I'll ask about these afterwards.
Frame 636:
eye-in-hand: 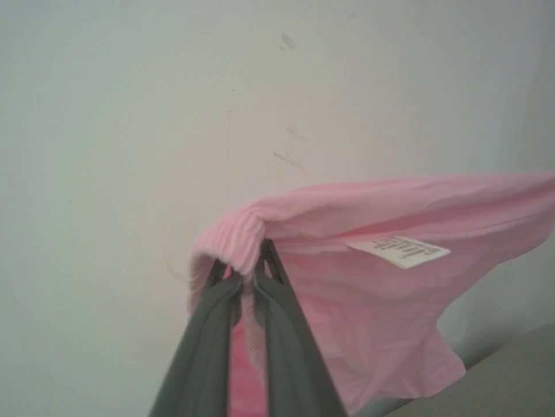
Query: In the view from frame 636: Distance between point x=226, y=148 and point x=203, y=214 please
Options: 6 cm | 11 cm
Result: 6 cm
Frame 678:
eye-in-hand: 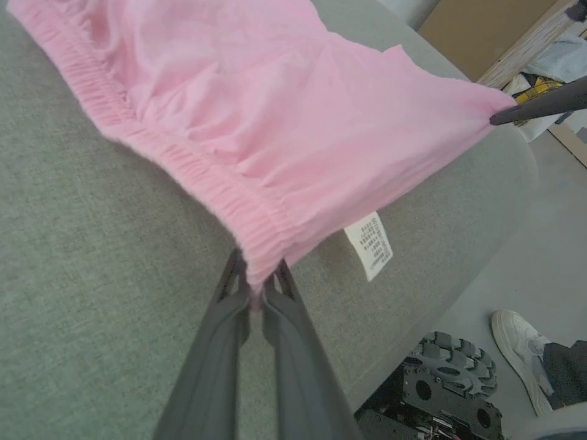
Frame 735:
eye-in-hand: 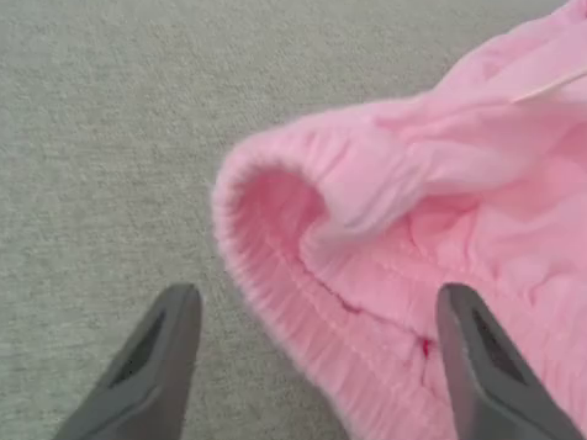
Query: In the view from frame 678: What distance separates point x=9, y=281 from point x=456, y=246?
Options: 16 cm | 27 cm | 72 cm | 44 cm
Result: 27 cm
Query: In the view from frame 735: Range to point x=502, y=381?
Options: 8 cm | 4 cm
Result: 8 cm
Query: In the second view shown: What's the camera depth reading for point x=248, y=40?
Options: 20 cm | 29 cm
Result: 20 cm
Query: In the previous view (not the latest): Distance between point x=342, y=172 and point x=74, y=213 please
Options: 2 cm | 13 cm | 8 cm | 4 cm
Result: 13 cm
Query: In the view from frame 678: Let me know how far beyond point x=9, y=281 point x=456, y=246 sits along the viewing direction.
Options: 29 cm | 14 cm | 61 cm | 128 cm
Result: 14 cm
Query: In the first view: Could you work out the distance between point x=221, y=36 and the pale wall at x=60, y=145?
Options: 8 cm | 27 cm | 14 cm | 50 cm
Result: 14 cm
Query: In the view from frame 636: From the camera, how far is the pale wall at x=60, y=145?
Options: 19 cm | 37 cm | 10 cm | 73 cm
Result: 19 cm
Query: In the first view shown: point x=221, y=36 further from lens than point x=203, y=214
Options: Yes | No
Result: No
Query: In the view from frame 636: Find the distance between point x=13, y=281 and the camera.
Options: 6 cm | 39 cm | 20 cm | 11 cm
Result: 20 cm
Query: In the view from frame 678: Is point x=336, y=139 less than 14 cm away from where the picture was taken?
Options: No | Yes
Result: No
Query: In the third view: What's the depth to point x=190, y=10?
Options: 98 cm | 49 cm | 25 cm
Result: 25 cm
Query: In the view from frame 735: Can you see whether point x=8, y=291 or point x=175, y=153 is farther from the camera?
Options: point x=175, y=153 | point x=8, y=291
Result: point x=175, y=153
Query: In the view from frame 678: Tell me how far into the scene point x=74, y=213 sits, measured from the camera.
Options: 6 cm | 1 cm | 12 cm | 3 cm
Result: 12 cm
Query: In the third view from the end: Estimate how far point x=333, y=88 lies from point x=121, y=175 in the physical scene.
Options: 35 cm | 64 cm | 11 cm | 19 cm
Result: 19 cm
